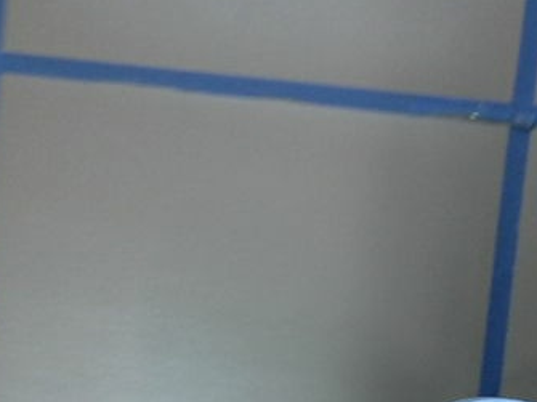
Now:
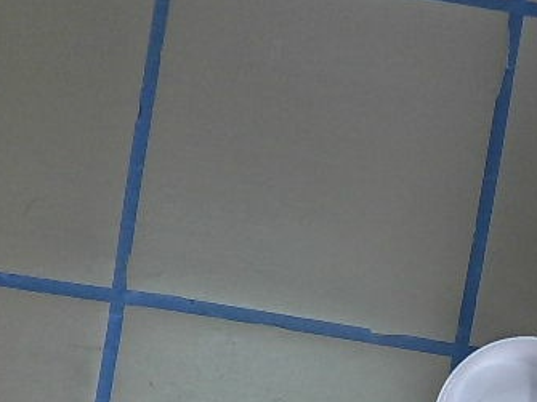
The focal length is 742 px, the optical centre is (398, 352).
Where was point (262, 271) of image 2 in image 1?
out of view
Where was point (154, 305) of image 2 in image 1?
out of view
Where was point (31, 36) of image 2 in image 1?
out of view
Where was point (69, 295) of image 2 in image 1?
out of view
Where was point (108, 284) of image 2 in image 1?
out of view
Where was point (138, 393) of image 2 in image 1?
out of view
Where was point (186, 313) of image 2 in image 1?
out of view
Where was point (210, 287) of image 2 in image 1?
out of view
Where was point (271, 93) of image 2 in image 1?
out of view
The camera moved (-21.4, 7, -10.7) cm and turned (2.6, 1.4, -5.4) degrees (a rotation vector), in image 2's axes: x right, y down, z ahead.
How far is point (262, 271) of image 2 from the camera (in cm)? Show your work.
In image 1: out of view, so can't triangulate
Estimated depth ≈ 51.0 cm
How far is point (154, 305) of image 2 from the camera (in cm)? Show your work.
In image 1: out of view, so can't triangulate
Estimated depth ≈ 51.1 cm
